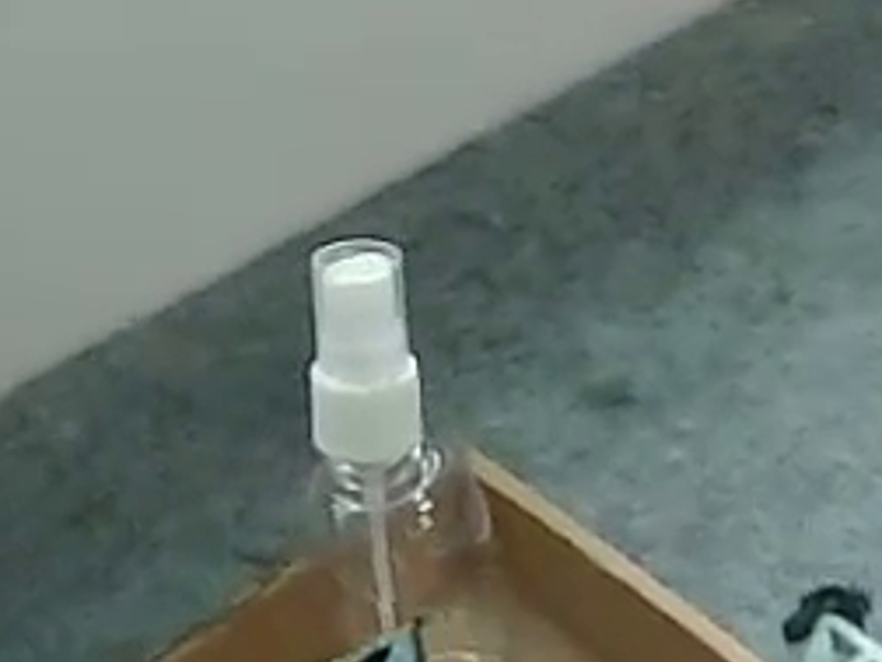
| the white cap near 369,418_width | 1.9 centimeters. |
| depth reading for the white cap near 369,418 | 31.8 centimeters. |
